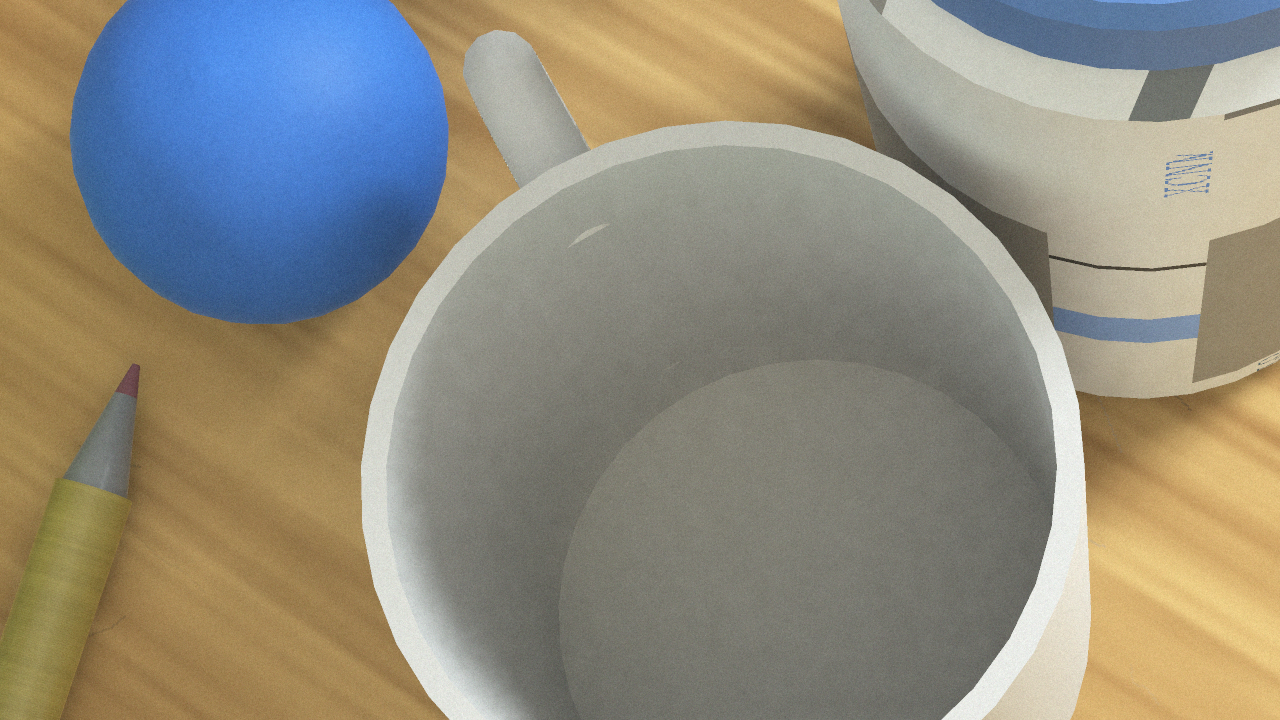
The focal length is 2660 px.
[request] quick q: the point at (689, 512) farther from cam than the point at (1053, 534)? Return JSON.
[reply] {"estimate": true}
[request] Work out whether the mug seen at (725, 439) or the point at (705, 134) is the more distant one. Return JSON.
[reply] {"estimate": "mug seen at (725, 439)"}
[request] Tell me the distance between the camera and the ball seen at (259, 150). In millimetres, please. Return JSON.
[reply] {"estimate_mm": 375}
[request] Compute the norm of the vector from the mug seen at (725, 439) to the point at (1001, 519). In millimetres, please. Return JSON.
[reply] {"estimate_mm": 43}
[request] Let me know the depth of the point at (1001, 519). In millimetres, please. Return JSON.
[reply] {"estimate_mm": 394}
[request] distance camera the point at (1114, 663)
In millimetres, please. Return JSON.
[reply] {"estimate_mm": 390}
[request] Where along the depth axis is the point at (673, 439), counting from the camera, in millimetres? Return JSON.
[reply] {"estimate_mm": 405}
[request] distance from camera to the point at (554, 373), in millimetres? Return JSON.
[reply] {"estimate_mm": 359}
